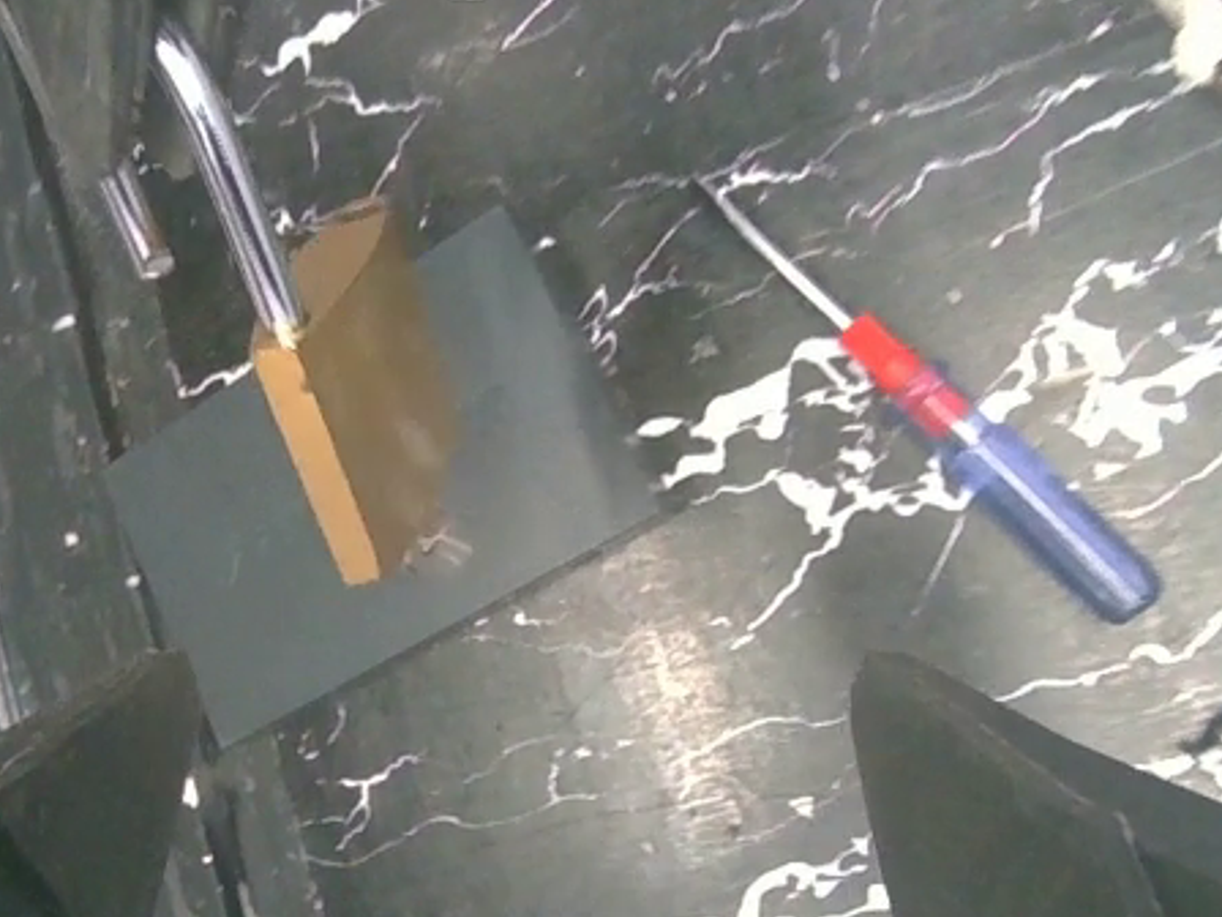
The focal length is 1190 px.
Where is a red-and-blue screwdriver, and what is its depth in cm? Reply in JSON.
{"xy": [999, 470], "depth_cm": 30.3}
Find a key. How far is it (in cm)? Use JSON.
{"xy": [1215, 28], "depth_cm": 29.6}
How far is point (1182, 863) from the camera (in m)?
0.078
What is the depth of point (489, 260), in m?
0.337
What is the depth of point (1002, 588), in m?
0.316
